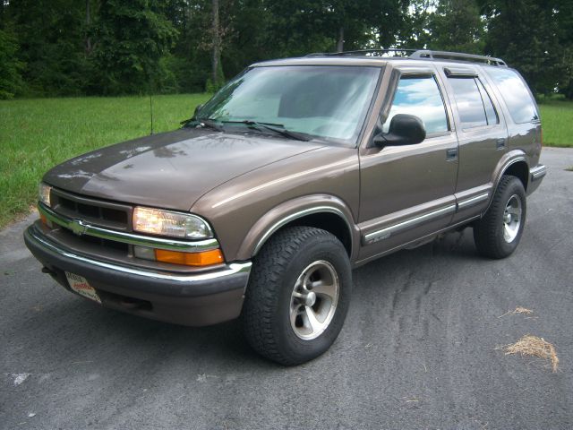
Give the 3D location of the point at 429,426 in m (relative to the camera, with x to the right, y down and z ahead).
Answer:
(0.70, 1.04, 2.85)

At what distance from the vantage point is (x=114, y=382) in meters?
3.18

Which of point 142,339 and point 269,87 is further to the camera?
point 269,87

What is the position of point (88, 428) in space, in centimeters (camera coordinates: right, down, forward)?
(-95, 103, 278)

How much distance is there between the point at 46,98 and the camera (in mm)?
34844

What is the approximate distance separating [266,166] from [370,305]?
1645 mm

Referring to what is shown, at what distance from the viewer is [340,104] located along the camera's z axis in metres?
4.02

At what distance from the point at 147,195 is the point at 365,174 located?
4.81ft

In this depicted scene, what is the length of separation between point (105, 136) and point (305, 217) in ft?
32.3

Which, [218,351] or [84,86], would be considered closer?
[218,351]

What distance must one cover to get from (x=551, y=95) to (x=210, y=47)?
30.5 metres

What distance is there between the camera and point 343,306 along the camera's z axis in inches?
144

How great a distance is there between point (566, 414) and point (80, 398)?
2.52 m

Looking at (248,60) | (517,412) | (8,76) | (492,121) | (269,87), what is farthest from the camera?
(248,60)

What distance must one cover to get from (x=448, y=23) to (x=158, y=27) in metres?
39.5

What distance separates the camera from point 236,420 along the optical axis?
287 cm

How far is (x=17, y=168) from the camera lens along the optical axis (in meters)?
8.12

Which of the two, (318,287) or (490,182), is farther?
(490,182)

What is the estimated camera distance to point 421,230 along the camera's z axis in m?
4.41

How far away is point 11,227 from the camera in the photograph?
6.23 metres

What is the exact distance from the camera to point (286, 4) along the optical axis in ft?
154

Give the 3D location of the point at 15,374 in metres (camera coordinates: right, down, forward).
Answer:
(-1.53, 0.90, 3.26)

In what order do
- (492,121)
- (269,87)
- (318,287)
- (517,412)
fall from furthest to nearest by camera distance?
(492,121) → (269,87) → (318,287) → (517,412)
